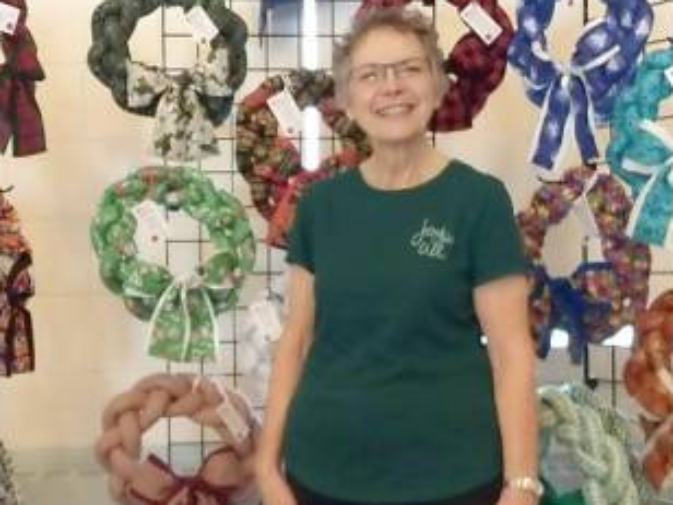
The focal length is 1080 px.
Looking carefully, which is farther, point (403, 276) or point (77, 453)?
point (77, 453)

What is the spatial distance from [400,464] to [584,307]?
749 mm

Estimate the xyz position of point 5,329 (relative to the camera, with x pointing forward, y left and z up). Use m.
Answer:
(2.11, 0.65, -0.15)

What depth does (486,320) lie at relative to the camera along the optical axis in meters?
1.55

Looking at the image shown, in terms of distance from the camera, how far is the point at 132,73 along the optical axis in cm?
220

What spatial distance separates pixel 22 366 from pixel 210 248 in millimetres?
546

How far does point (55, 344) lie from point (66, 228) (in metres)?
0.28

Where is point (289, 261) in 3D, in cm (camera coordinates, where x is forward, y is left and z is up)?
(173, 8, -1)

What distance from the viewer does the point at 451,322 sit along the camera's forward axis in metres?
1.55

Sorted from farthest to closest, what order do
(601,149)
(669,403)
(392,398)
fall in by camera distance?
(601,149) → (669,403) → (392,398)

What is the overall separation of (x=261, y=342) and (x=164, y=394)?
0.74ft

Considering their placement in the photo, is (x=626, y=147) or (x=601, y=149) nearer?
(x=626, y=147)

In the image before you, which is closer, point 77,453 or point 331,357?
point 331,357

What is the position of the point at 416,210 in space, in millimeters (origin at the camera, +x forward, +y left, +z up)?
(1579, -115, 60)

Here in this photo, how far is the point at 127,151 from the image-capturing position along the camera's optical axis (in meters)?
2.61

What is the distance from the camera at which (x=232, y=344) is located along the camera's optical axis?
257cm

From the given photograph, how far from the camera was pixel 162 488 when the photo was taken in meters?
2.19

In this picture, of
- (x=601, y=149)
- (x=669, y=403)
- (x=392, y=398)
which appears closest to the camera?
(x=392, y=398)

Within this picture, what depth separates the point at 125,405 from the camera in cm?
218

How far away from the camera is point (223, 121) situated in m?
2.28

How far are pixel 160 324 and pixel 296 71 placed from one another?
0.60 m

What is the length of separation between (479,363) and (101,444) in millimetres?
954

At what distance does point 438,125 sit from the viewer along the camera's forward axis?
220 cm
